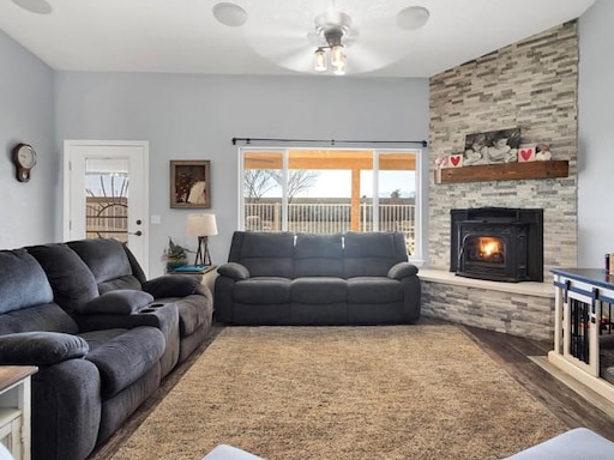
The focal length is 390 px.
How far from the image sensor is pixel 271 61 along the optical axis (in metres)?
4.70

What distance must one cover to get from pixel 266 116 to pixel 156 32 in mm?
1542

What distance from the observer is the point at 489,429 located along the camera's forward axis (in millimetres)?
2079

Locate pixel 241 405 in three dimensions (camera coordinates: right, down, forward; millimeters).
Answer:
(-397, 1080, 2435)

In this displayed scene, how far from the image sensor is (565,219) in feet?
12.8

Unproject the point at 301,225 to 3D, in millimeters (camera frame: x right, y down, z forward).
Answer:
(-65, -61, 5348)

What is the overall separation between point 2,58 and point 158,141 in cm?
171

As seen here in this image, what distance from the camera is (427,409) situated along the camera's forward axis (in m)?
2.31

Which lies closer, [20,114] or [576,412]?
[576,412]

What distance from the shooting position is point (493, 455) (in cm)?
185

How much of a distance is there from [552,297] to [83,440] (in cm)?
380

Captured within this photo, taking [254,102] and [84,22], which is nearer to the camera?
[84,22]

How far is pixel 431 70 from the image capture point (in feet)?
15.8

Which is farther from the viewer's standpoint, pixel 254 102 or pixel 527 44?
pixel 254 102

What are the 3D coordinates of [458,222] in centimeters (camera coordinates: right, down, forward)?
(187, -10, 467)

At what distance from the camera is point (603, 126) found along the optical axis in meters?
3.43

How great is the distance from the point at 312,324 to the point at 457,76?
3.50m

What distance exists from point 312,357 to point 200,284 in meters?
1.28

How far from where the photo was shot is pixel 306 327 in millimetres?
4107

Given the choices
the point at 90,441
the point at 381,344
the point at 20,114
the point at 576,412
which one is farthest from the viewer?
the point at 20,114

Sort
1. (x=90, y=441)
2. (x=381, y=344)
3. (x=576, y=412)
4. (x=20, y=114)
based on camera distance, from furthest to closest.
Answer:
(x=20, y=114) → (x=381, y=344) → (x=576, y=412) → (x=90, y=441)

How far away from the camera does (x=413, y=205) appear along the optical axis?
17.1ft

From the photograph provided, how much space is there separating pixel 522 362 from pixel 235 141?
13.3 feet
